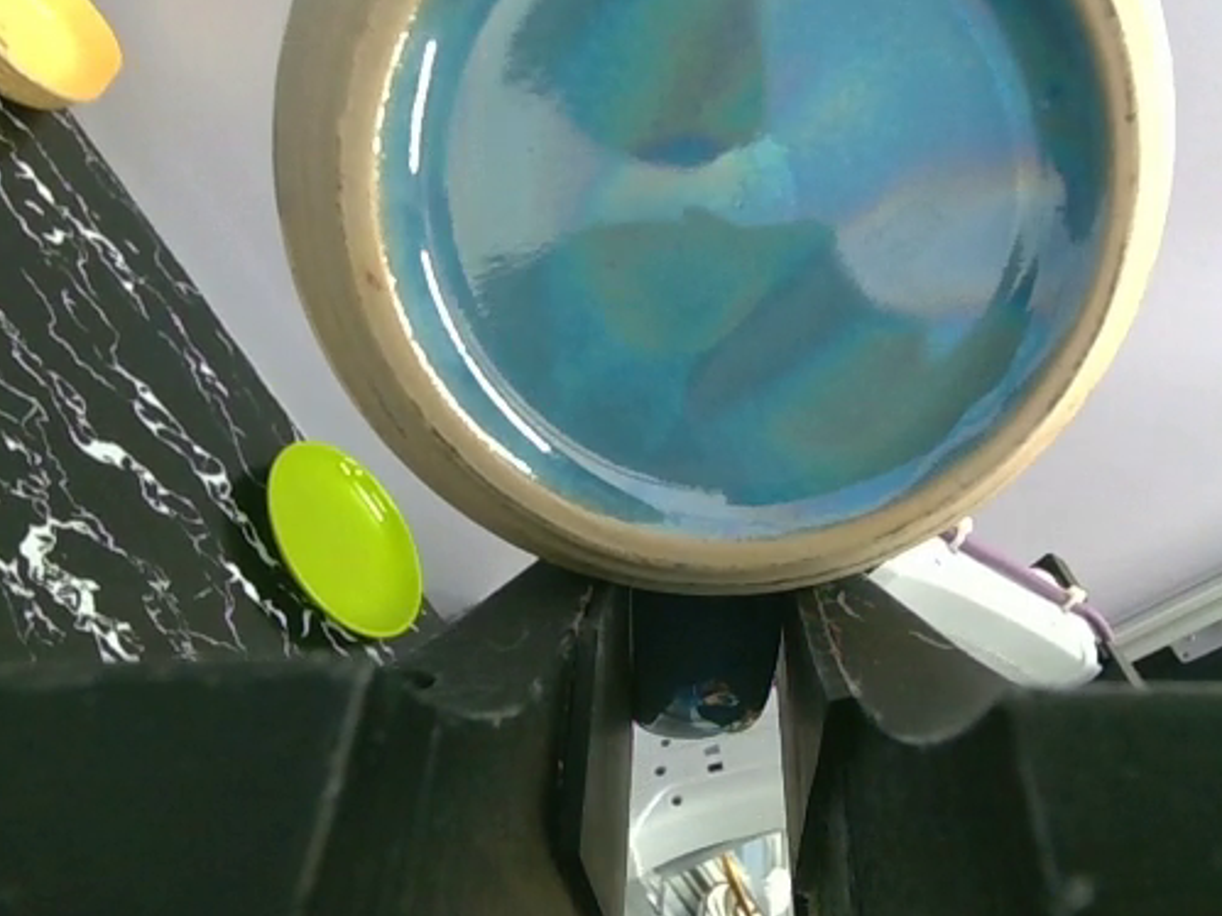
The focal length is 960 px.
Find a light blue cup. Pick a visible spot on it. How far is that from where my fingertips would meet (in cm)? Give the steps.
Where the fingertips would meet: at (713, 520), depth ≈ 14.9 cm
Light blue cup: at (748, 148), depth ≈ 9.8 cm
Forward = object depth - fingertip depth = 9.8 - 14.9 = -5.1 cm
Right of the fingertips ≈ 0.4 cm
Down from the fingertips ≈ -4.5 cm
Distance = sqrt(forward^2 + right^2 + down^2) = sqrt((-5.1)^2 + 0.4^2 + (-4.5)^2) = 6.8 cm
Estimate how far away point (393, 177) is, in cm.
9.4
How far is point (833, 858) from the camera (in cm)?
6.9
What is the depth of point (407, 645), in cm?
69.9
